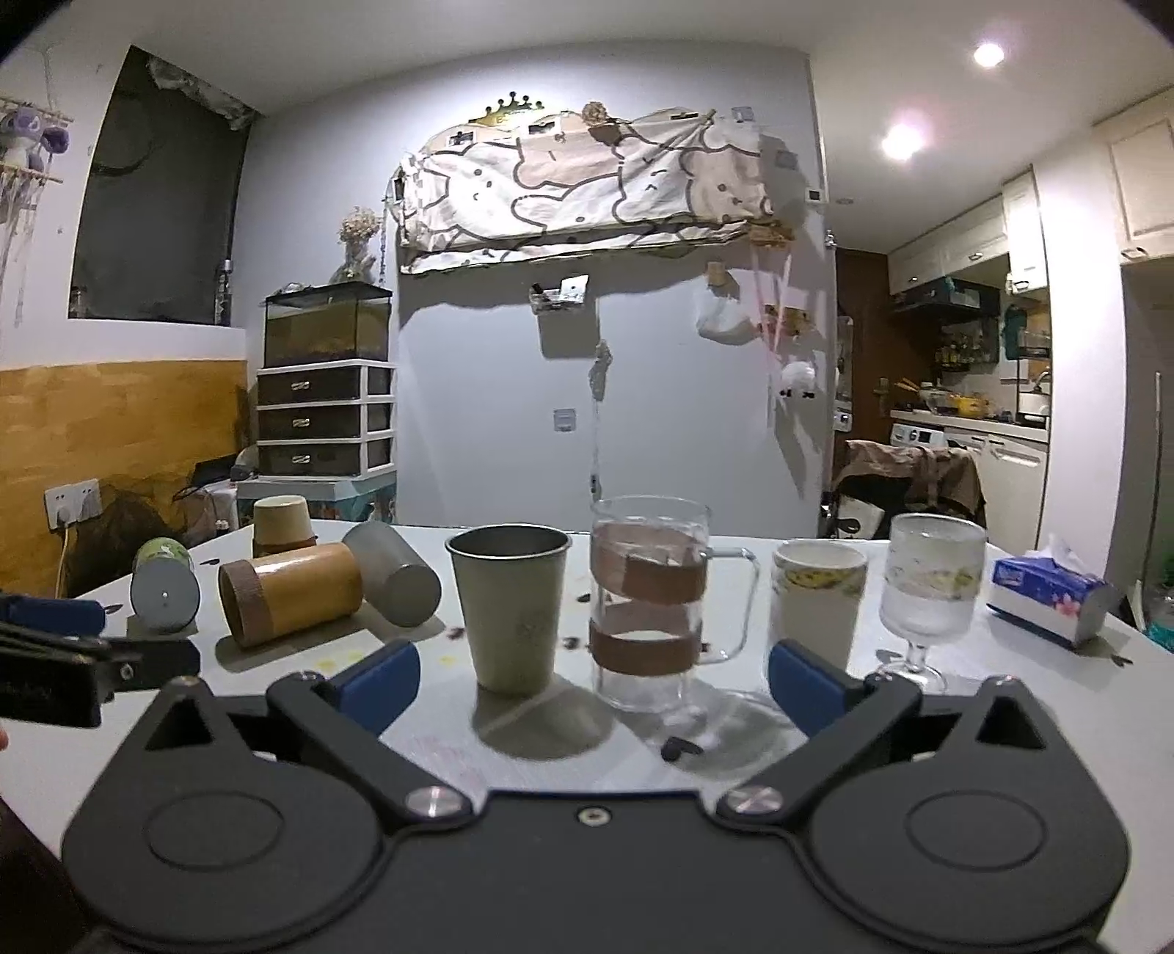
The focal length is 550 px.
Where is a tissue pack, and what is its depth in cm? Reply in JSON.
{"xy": [1054, 601], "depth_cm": 35.5}
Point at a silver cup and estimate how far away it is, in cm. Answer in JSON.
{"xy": [507, 568], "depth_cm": 31.2}
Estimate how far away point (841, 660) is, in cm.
31.4
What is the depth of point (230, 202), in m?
1.230
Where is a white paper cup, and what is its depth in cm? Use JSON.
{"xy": [817, 581], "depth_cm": 29.9}
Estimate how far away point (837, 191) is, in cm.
200.3
